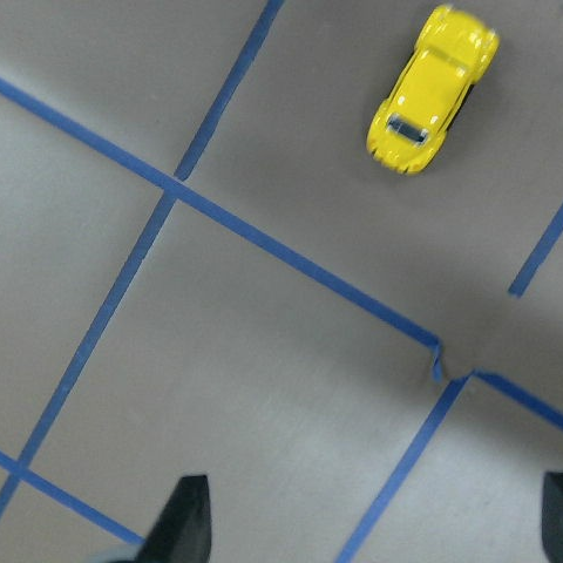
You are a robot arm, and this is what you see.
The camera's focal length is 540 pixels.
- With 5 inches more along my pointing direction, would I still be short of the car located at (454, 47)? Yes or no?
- yes
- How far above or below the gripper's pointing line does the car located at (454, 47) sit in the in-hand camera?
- up by 7.4 inches
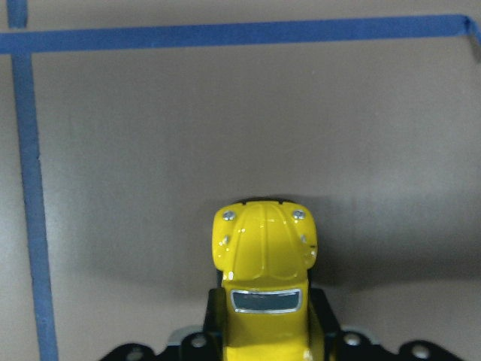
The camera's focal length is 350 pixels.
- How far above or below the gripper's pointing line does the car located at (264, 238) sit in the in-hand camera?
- up by 1.3 inches
